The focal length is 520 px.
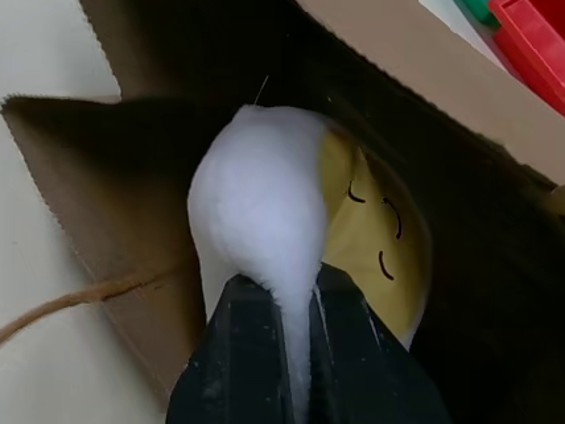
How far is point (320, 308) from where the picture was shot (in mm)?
74

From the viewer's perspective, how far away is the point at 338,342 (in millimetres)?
67

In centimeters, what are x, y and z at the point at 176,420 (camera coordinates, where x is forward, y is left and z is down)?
(6.0, 1.2, 2.5)

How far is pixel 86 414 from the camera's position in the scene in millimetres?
156

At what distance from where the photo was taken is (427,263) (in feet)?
0.480

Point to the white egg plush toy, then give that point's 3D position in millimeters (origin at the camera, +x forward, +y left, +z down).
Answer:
(265,196), at (86, 3, -3)

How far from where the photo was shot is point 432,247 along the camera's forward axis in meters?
0.152

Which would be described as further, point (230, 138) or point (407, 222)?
point (407, 222)

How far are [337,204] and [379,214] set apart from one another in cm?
1.5

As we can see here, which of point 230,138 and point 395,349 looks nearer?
point 395,349

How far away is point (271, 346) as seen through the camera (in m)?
0.066

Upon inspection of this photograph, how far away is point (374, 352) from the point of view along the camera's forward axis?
6.7cm

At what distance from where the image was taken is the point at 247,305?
7.4cm

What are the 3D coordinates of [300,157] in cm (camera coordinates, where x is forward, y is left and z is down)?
(9.8, -0.3, -1.0)

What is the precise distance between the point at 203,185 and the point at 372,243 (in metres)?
0.058

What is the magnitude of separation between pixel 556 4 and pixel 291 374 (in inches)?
17.92

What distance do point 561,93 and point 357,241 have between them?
32.7 centimetres

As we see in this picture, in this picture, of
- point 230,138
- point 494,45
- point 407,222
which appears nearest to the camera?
point 230,138
